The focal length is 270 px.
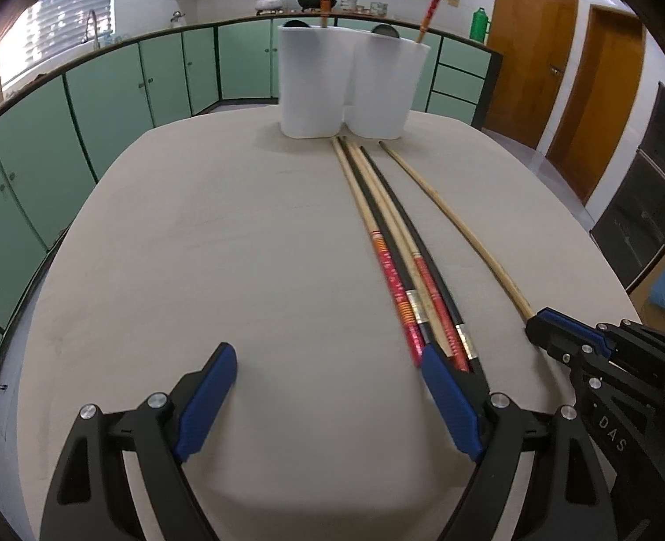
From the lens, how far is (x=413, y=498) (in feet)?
0.26

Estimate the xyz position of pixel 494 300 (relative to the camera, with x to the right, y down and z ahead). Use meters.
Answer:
(0.100, 0.018, 0.145)

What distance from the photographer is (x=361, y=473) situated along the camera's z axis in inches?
3.38

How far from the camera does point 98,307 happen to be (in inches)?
4.72

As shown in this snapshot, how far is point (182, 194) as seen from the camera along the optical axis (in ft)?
0.62

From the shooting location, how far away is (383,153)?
25.1 cm

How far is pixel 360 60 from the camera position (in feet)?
0.65

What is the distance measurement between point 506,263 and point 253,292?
0.17 metres

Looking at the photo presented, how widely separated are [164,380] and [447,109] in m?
2.18

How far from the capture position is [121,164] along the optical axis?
0.23 m

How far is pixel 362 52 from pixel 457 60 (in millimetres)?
1875

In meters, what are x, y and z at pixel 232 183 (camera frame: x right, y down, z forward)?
(-0.080, -0.070, 0.200)

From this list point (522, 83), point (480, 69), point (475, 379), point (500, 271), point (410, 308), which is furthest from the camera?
point (522, 83)

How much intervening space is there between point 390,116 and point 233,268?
22.7cm

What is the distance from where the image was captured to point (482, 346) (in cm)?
12.6

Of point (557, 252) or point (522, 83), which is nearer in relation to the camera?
point (557, 252)

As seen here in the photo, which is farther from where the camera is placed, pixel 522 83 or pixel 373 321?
pixel 522 83

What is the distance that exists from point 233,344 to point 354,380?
0.192ft

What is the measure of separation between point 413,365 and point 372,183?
5.63 inches

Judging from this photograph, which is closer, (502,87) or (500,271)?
(500,271)

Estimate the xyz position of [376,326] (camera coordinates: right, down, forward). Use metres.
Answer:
(0.022, 0.027, 0.130)

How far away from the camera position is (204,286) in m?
0.14

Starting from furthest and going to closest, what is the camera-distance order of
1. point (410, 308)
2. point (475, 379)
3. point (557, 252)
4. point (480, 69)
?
point (480, 69) → point (557, 252) → point (410, 308) → point (475, 379)
